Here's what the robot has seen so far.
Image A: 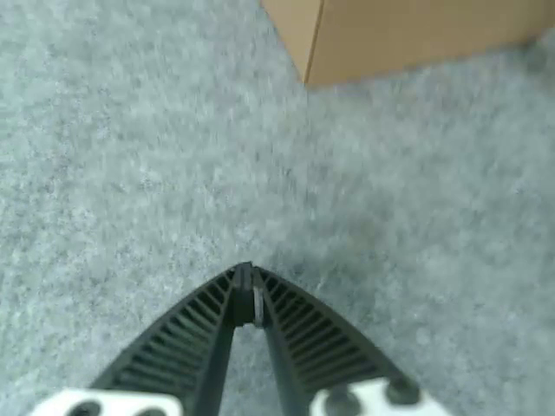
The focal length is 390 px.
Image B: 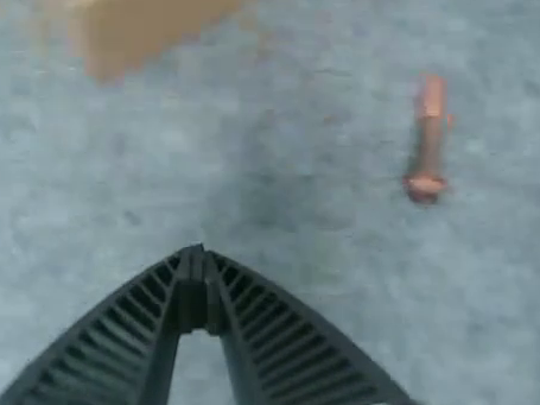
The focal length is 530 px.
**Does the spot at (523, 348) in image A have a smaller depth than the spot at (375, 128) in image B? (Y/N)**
Y.

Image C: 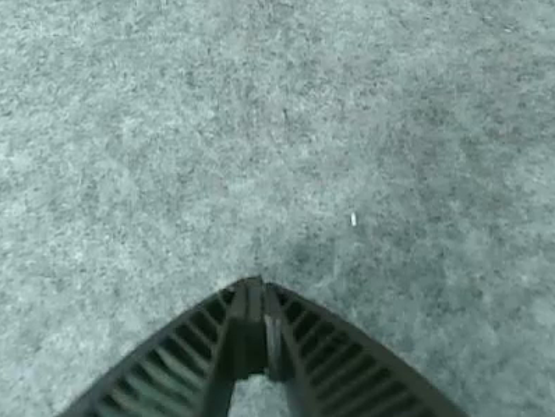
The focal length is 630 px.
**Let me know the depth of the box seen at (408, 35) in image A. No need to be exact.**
23 centimeters.

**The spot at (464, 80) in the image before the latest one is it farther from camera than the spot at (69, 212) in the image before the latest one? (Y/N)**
Y.

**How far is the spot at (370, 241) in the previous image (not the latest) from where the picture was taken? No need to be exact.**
26 centimeters.

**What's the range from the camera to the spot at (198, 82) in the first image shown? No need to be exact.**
23 centimeters.

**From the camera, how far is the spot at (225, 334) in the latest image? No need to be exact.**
11 centimeters.

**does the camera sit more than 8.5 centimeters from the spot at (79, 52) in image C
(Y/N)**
Y.

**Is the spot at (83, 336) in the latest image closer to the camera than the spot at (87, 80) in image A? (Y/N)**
Y.

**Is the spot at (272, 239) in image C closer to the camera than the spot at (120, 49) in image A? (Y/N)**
Y.

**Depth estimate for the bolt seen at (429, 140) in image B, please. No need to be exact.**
28 centimeters.

